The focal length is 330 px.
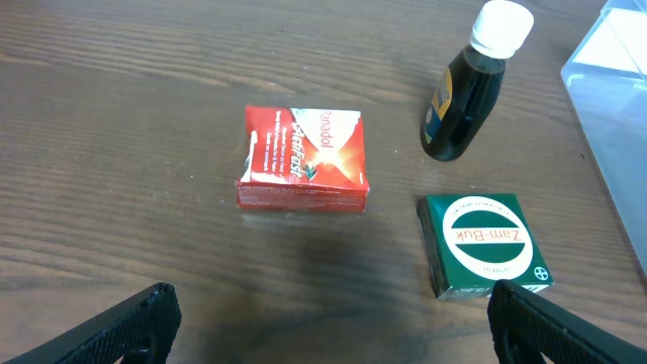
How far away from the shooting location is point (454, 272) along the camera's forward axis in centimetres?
18.9

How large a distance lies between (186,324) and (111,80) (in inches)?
9.04

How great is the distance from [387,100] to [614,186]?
0.641 ft

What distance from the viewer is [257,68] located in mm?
315

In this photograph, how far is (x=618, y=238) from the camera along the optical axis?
0.785 feet

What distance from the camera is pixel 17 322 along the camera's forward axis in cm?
17.7

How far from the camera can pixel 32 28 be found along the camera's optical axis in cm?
32.0

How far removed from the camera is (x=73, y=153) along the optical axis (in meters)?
0.24

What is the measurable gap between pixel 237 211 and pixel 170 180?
0.06 m

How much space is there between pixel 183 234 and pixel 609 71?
375 millimetres

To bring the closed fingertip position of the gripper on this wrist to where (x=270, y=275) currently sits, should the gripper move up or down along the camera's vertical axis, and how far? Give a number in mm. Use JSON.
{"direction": "down", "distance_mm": 24}

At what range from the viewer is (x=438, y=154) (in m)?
0.26

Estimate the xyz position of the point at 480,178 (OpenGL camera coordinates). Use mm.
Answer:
(123, 3, -260)

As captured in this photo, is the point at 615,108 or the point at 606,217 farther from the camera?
the point at 615,108

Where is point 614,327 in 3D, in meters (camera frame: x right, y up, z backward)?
(0.179, -0.090, -0.202)

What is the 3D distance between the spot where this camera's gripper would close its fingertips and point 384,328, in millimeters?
114

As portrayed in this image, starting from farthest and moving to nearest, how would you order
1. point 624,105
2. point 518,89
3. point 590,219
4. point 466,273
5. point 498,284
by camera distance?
point 518,89
point 624,105
point 590,219
point 466,273
point 498,284

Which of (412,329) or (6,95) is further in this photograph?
(6,95)

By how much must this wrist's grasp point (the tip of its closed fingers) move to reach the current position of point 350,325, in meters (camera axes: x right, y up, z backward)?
(0.015, -0.049, -0.096)

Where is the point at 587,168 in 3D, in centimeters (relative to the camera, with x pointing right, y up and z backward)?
(22.3, 1.2, -27.6)

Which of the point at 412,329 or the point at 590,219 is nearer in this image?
the point at 412,329

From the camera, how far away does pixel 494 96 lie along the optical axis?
221mm

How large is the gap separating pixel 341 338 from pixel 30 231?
0.673 feet

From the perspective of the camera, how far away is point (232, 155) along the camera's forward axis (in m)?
0.25

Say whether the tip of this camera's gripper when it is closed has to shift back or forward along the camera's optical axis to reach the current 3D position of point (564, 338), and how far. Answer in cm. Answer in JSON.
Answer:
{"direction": "back", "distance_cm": 2.9}

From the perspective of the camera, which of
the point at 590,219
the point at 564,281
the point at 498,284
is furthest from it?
the point at 590,219

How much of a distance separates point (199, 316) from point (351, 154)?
136mm
